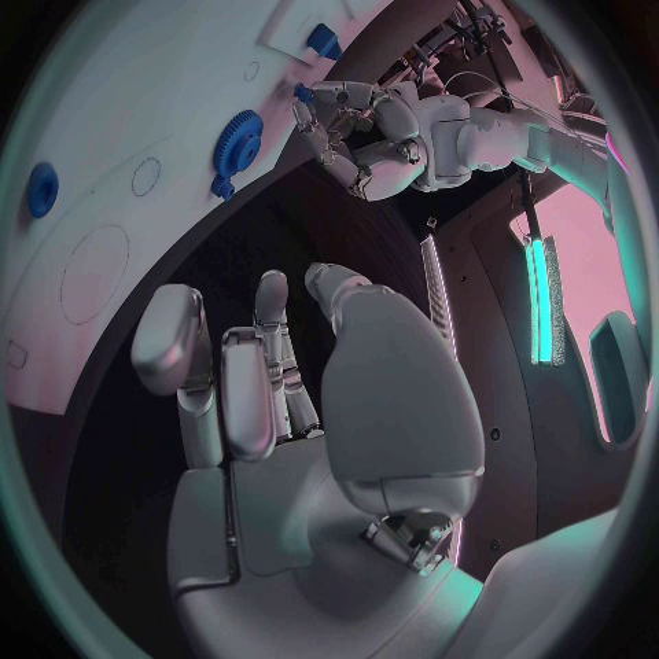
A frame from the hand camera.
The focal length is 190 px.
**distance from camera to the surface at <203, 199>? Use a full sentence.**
The estimated depth of the surface at <203, 199> from the camera is 15.5cm.

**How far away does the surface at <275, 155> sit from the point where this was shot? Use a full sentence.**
The distance from the camera to the surface at <275, 155> comes out to 25.4cm.

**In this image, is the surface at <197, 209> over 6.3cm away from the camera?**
Yes

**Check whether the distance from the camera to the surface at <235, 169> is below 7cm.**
No

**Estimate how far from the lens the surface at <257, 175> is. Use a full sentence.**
Looking through the camera, the surface at <257, 175> is about 24.8cm away.

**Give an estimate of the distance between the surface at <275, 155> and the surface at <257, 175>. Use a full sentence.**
The surface at <257, 175> lies at a distance from the surface at <275, 155> of about 4.4cm.

